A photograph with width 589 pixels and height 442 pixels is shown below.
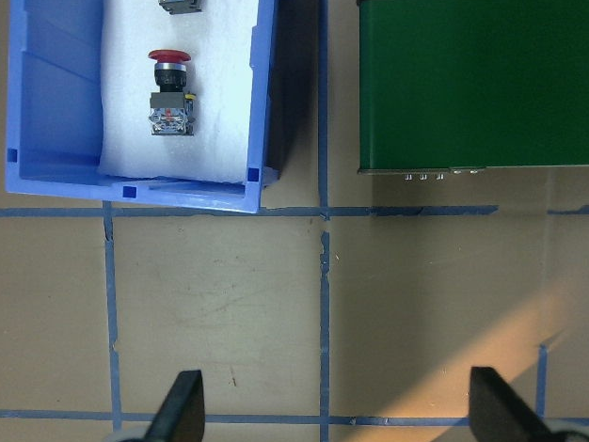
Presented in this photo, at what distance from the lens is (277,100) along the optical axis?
0.454m

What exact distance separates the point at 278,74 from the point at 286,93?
0.067 ft

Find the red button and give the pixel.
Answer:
(170, 94)

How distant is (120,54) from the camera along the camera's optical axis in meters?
0.441

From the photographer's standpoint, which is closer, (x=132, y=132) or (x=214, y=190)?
(x=214, y=190)

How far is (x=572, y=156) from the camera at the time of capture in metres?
0.382

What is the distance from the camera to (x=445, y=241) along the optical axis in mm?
470

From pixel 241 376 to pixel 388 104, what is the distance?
0.335 m

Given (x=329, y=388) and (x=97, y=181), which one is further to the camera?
(x=329, y=388)

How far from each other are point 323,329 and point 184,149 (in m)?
0.245

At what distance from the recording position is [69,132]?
0.402 meters

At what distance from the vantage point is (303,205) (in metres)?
0.475

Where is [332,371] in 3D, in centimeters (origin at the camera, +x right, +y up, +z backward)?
(4.3, -17.1, -49.2)

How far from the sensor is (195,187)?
0.401 metres

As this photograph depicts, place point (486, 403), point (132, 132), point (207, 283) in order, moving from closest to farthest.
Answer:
point (486, 403) → point (132, 132) → point (207, 283)

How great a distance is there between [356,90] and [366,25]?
0.274ft

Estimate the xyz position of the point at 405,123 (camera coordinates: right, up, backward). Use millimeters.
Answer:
(98, 86, -386)

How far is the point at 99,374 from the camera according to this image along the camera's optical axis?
50.9cm
